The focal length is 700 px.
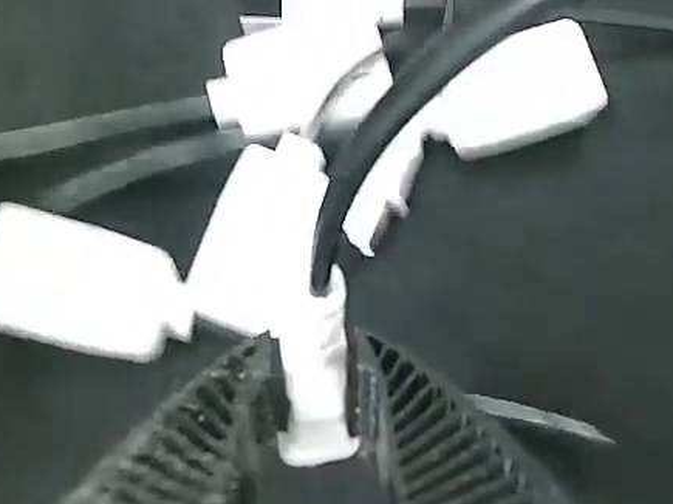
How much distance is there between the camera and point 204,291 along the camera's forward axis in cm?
20.9

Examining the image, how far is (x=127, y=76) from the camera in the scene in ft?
0.772

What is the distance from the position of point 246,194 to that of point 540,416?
0.117 meters

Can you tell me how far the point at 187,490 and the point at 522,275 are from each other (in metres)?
0.164

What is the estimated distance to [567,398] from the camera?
22.5cm

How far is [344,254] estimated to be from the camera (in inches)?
9.01

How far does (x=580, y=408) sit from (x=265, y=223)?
11.8 centimetres

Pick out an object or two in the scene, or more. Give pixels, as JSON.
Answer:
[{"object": "plug", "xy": [317, 402]}]

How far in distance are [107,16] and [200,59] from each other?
33 mm

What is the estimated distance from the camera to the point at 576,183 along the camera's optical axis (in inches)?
9.41

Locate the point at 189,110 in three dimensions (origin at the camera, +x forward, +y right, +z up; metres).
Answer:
(0.235, -0.048, 0.047)

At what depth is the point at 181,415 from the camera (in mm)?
106

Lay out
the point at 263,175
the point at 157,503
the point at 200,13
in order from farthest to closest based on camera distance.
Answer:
the point at 200,13 > the point at 263,175 > the point at 157,503

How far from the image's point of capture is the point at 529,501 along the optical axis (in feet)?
0.289

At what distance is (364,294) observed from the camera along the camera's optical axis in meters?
0.228

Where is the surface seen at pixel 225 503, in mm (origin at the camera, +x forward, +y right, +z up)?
(90, -14, -32)

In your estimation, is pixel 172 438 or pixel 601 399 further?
pixel 601 399

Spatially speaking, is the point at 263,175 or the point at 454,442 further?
the point at 263,175
